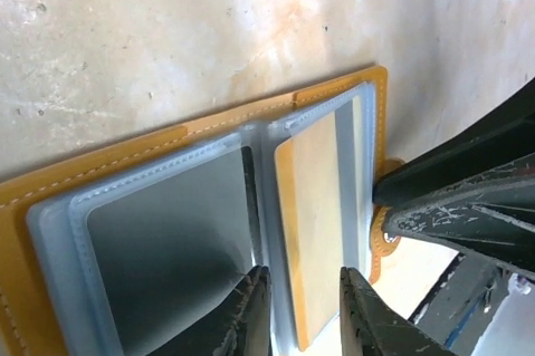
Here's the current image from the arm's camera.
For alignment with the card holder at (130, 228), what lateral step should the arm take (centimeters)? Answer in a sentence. Compared with the fingertips, the card holder at (130, 228) sits off to the side by 4.3 cm left.
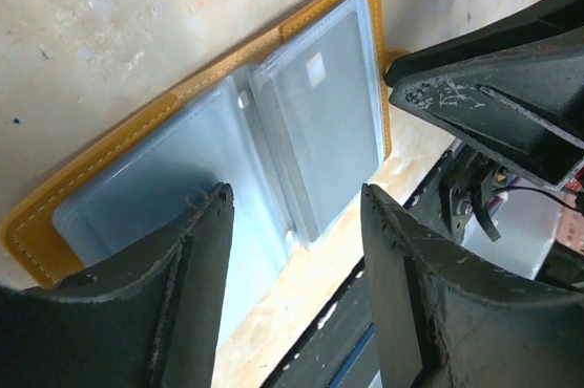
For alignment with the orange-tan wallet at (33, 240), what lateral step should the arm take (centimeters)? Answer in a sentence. Compared with the fingertips, the orange-tan wallet at (33, 240) sits off to the side by 6.7 cm left.
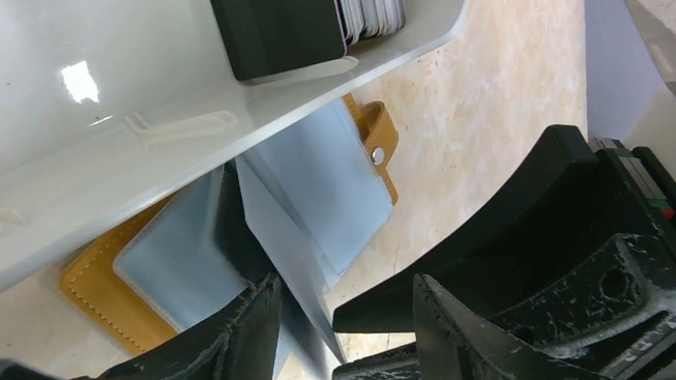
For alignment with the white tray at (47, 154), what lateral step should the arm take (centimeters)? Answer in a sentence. Compared with the fingertips, the white tray at (47, 154) sits off to the side by 9.4 cm left.
